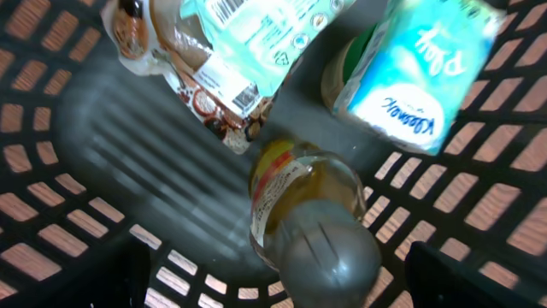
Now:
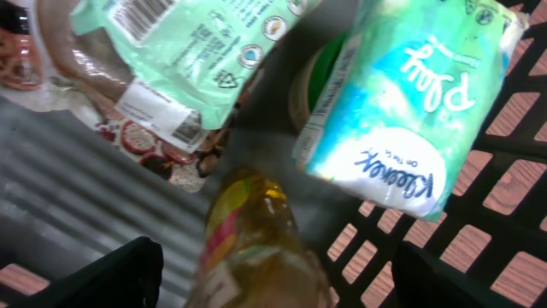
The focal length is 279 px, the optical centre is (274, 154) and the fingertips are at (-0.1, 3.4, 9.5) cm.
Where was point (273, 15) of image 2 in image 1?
[318, 12]
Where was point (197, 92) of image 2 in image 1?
[258, 66]
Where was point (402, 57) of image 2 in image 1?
[416, 37]
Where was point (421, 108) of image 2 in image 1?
[428, 72]
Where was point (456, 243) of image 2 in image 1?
[450, 187]
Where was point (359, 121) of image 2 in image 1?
[384, 78]
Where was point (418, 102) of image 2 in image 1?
[426, 68]
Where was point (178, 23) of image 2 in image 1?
[252, 12]
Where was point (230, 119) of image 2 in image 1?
[276, 93]
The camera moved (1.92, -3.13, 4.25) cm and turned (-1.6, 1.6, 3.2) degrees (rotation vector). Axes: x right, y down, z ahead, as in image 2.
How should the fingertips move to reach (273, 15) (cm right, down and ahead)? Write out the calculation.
In image 1: (318, 12)
Lens distortion: small
With the camera's turn undone = (318, 12) rotated by (1.6, -1.6, -3.2) degrees = (302, 1)
Parallax in x = 302 - 273 = 29 px
Pixels from centre = 302 - 274 = 28 px
Depth = (focal length * move right - pixels from centre * move ahead) / parallax = (279 * 1.92 - 28 * 4.25) / 29 = (535.68 - 119) / 29 = 416.68 / 29 = 14.4 cm
Right of the camera = (x - centre x) * depth / focal length = (273 - 274) * 14.4 / 279 = -0.1 cm
Down from the camera = (y - centre y) * depth / focal length = (15 - 154) * 14.4 / 279 = -7.2 cm
Offset = (right, down, depth) - fingertips = (-0.1, -7.2, 14.4) - (-0.1, 3.4, 9.5) = (0.0, -10.6, 4.9) cm
If I closed now, would that point be between the fingertips? no
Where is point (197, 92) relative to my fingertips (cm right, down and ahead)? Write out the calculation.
In image 1: (258, 66)
Lens distortion: small
With the camera's turn undone = (258, 66) rotated by (1.6, -1.6, -3.2) degrees = (245, 58)
Parallax in x = 245 - 197 = 48 px
Pixels from centre = 245 - 274 = -29 px
Depth = (focal length * move right - pixels from centre * move ahead) / parallax = (279 * 1.92 - (-29) * 4.25) / 48 = (535.68 - (-123.25)) / 48 = 658.93 / 48 = 13.7 cm
Right of the camera = (x - centre x) * depth / focal length = (197 - 274) * 13.7 / 279 = -3.8 cm
Down from the camera = (y - centre y) * depth / focal length = (92 - 154) * 13.7 / 279 = -3.0 cm
Offset = (right, down, depth) - fingertips = (-3.8, -3.0, 13.7) - (-0.1, 3.4, 9.5) = (-3.7, -6.4, 4.2) cm
If I closed now, would that point be between the fingertips? no
